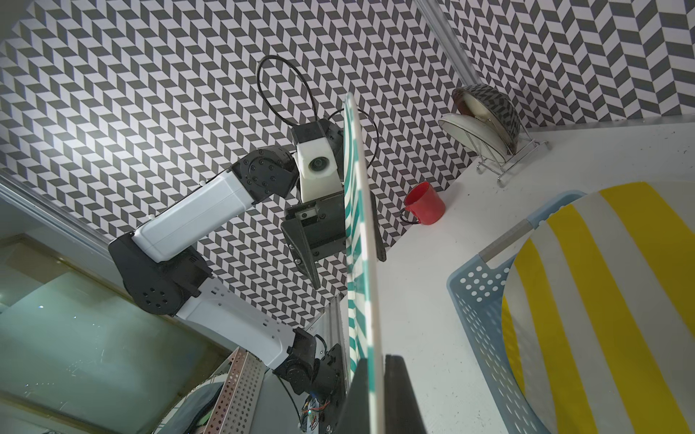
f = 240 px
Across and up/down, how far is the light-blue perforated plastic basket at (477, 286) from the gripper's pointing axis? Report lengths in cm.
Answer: 17.9 centimeters to the right, 16.3 centimeters down.
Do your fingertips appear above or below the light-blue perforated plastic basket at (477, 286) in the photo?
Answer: Below.
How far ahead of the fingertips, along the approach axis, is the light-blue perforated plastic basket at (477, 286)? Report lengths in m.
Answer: 0.238 meters.
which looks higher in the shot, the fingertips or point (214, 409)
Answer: The fingertips.
